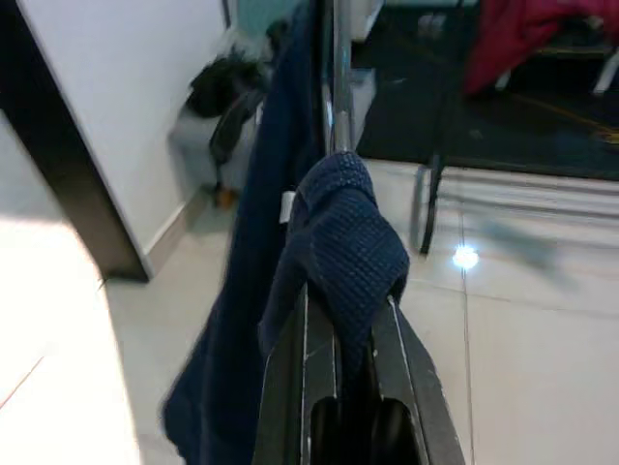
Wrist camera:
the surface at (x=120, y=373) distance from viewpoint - 895 millimeters
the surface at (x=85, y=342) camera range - 945 millimeters
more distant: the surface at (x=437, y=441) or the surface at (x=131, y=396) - The surface at (x=131, y=396)
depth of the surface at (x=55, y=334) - 956 millimeters
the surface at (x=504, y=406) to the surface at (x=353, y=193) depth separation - 761 millimeters
